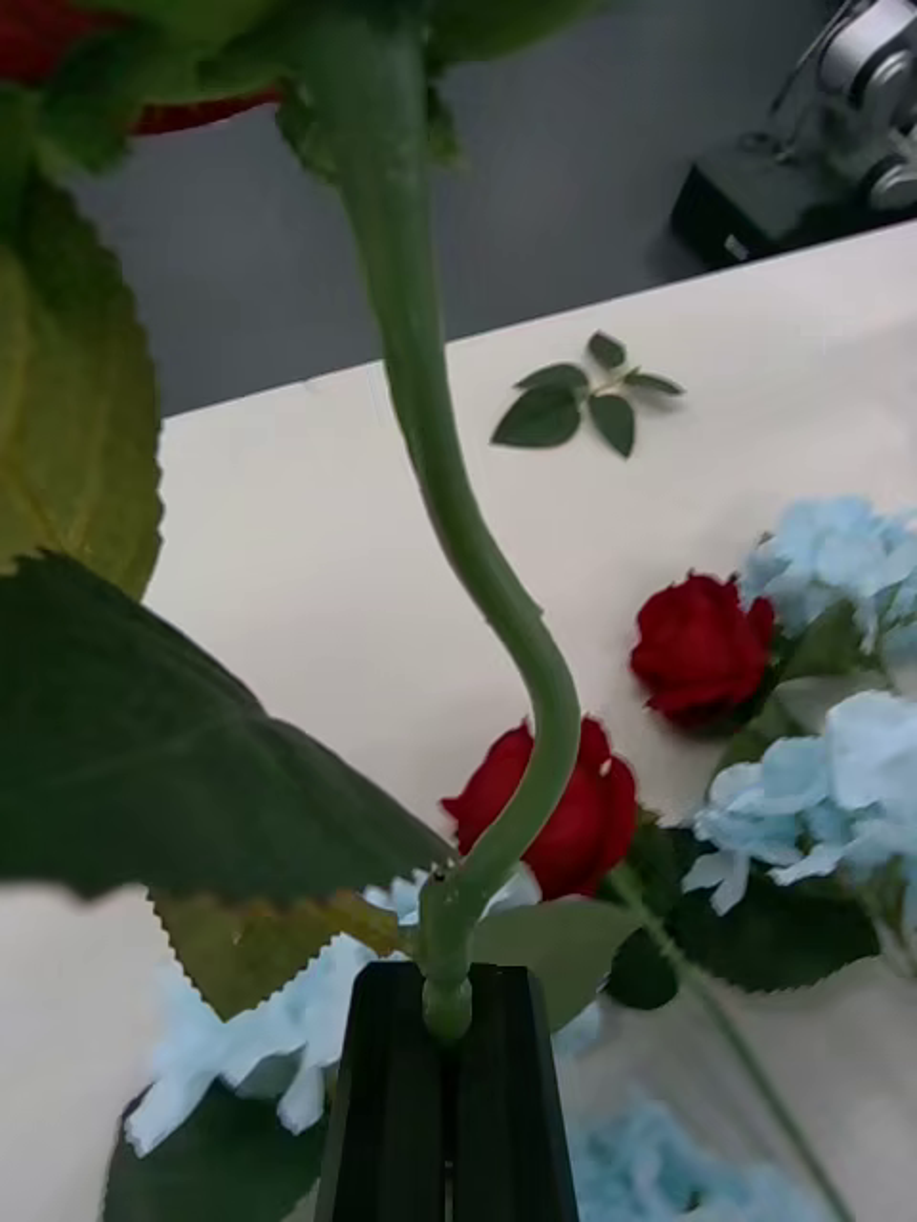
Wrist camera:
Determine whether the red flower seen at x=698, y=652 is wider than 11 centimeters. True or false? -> false
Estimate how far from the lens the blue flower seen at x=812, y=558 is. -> about 39.1 centimeters
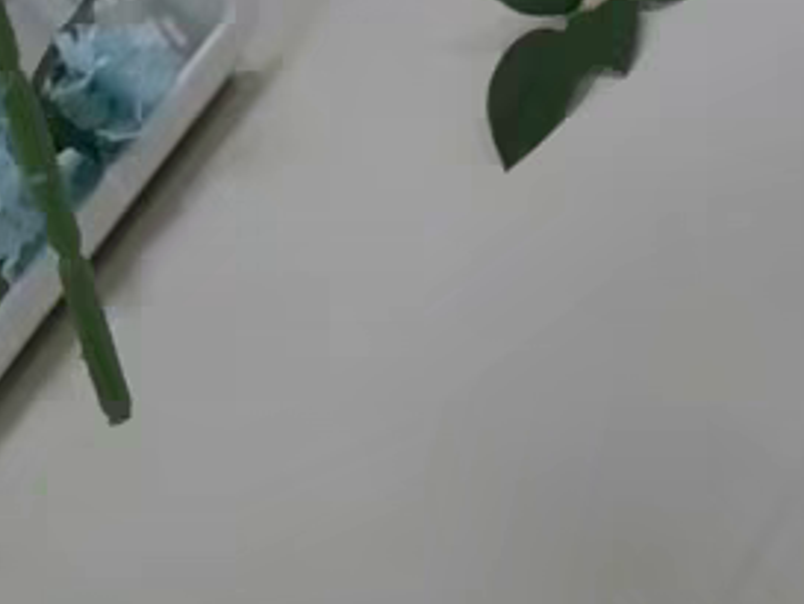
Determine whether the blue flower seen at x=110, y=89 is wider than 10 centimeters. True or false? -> false
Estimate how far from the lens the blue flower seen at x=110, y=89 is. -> about 70.2 centimeters
